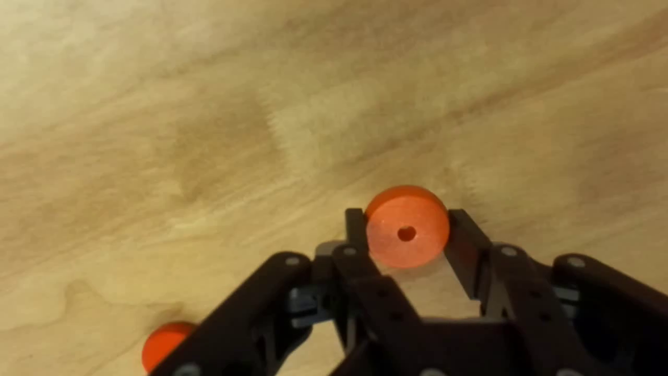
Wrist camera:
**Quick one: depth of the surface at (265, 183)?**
19.4 cm

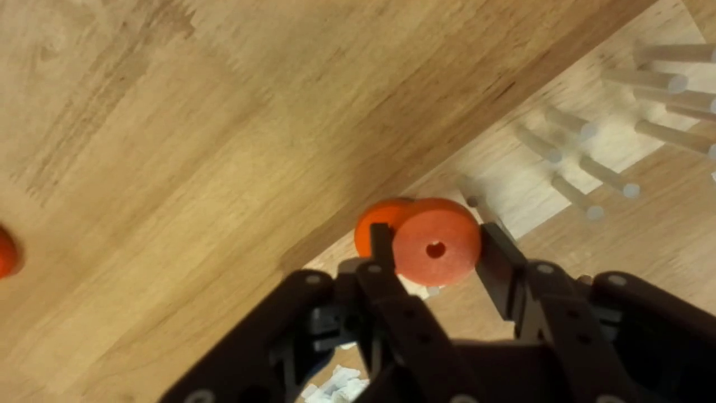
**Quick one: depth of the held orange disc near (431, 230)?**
15.6 cm

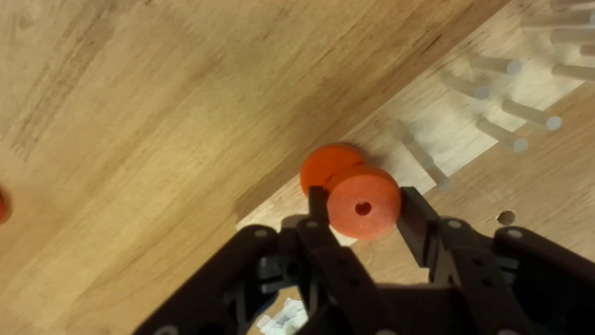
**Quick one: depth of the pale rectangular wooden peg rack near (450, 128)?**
17.3 cm

